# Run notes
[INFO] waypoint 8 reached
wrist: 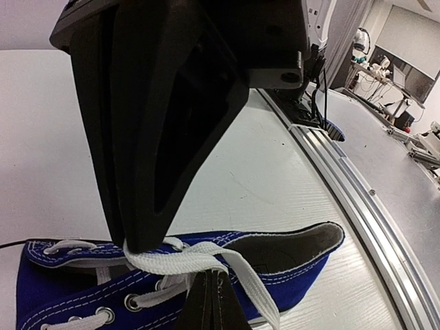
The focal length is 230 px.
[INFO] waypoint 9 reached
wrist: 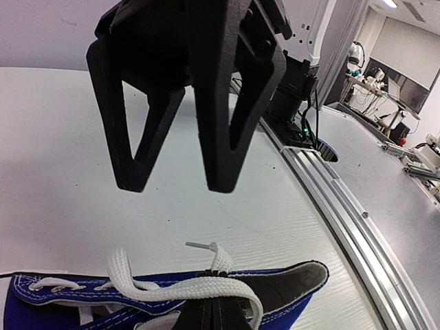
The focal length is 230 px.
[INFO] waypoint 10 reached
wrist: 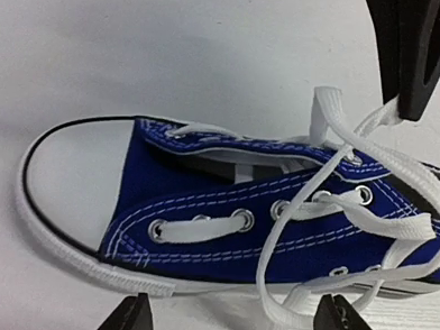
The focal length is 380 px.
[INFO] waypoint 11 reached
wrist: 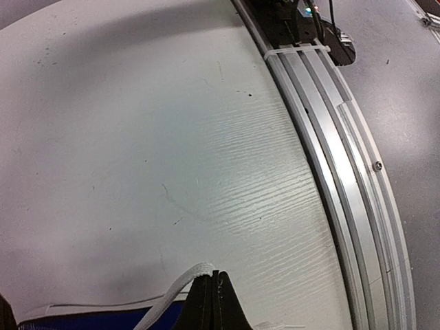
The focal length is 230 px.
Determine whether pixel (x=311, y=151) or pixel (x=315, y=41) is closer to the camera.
pixel (x=311, y=151)
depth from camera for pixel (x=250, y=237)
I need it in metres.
0.210
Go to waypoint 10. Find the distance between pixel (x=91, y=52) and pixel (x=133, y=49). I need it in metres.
0.030
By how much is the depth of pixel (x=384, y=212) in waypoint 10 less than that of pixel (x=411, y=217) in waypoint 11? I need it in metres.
0.062
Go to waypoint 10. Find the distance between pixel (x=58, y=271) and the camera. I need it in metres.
0.177
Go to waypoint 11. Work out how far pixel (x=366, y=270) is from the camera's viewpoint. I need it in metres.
0.193
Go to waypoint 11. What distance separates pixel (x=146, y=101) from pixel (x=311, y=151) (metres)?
0.184
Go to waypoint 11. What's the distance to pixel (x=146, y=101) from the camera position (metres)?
0.242
